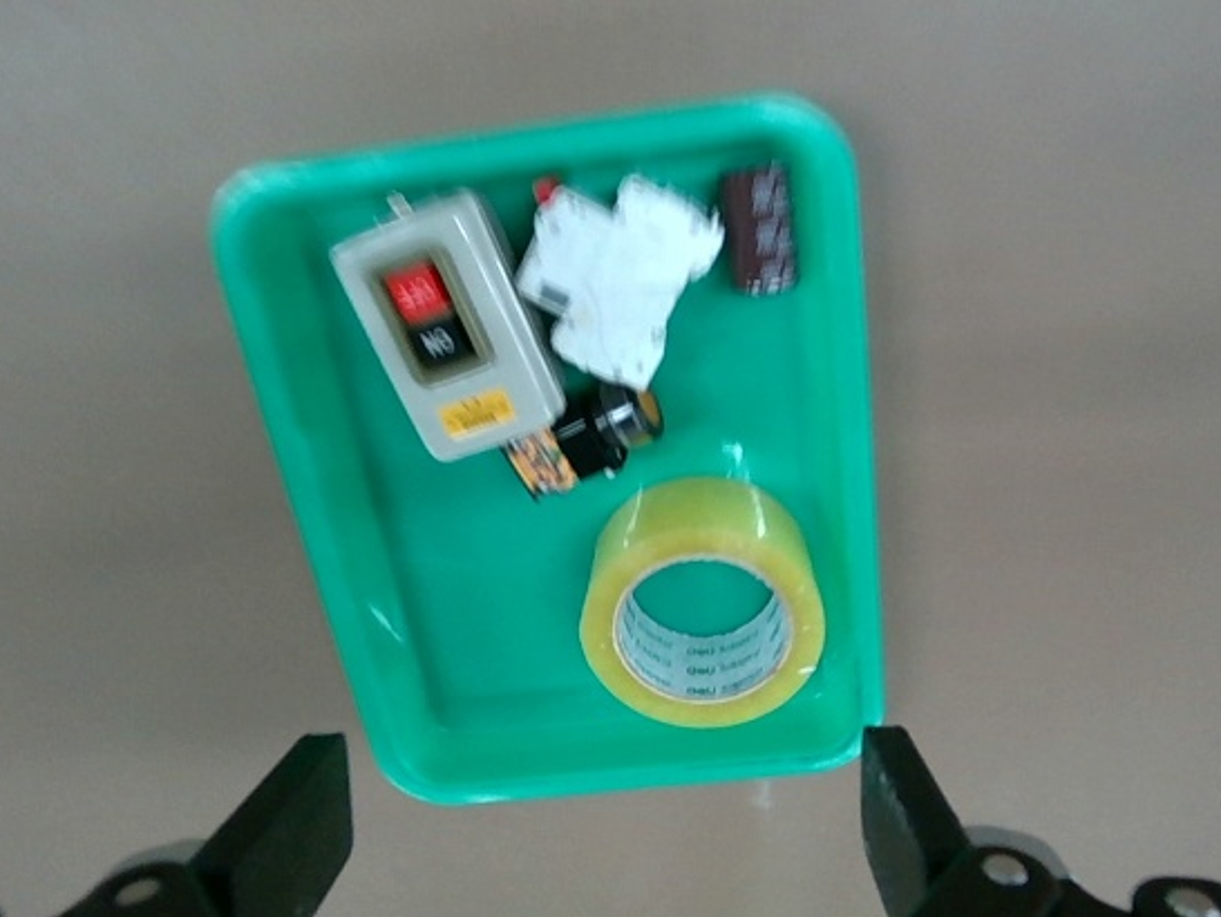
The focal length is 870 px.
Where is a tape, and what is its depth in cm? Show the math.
Location: (725, 678)
Edge pixels: (702, 479), (702, 725)
Span in the image = 725 - 479 = 246 px
True span ≈ 11.8 cm
Distance = focal length * true span / span in the image = 870 * 11.8 / 246 = 41.7 cm
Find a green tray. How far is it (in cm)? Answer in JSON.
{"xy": [450, 578], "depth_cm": 44.0}
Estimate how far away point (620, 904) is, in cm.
52.6
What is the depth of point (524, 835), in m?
0.506
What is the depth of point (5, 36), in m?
0.348
